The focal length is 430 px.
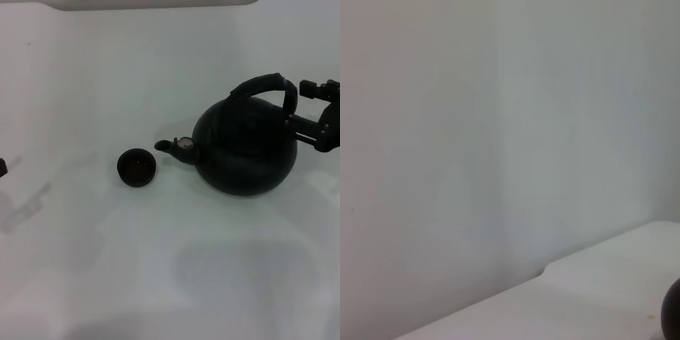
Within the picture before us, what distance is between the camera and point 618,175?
838 mm

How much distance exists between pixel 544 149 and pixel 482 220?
0.519 ft

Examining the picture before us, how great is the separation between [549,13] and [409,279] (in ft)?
1.43

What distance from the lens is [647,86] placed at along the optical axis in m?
0.87

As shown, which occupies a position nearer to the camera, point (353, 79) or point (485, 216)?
point (353, 79)

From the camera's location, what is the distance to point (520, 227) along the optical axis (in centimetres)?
67.2

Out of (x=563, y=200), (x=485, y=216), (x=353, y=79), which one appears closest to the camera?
(x=353, y=79)

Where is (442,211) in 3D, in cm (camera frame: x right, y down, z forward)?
(-8.8, 5.4, 56.7)

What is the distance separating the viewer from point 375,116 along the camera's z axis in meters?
0.49

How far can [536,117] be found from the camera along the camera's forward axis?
0.67 metres

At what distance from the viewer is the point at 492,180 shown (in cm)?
62.0

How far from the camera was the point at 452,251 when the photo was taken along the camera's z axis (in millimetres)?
585

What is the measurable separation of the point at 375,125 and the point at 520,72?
9.41 inches

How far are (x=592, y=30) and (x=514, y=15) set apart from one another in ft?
0.60

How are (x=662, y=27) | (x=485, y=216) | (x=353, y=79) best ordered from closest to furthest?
(x=353, y=79), (x=485, y=216), (x=662, y=27)

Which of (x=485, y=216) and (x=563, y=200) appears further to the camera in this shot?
(x=563, y=200)

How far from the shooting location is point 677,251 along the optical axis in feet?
2.52

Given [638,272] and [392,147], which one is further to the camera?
[638,272]

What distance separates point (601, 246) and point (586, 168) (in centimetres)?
15.5

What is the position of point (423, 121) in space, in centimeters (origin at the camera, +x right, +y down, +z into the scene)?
(-10.6, -6.0, 53.2)

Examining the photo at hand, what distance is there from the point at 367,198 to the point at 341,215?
0.03m

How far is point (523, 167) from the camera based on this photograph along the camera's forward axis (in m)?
0.66

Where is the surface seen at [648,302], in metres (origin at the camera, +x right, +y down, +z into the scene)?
(0.183, 0.176, 0.572)
